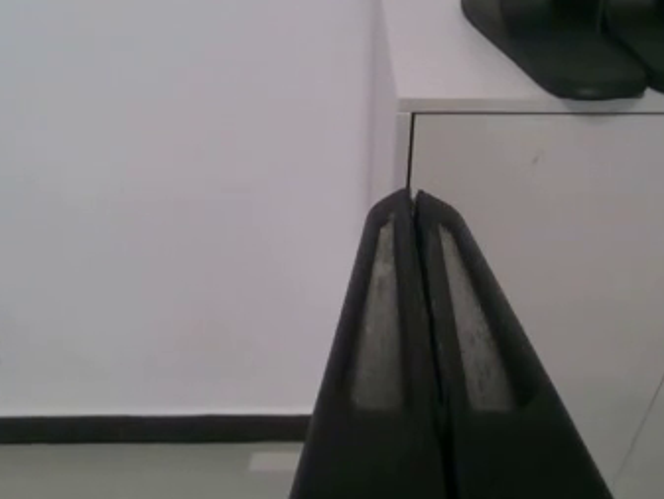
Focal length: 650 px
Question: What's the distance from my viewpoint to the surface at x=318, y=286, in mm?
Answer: About 768 millimetres from the camera.

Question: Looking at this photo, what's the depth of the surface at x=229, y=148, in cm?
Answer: Estimated at 65.7 centimetres.

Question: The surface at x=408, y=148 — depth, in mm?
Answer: I'd say 366 millimetres.

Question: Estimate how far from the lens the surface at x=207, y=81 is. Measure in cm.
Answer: It's roughly 61.3 centimetres from the lens.

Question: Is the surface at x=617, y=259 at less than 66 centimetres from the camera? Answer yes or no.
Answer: Yes

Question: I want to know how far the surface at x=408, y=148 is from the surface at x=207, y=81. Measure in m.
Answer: Close to 0.313 metres.

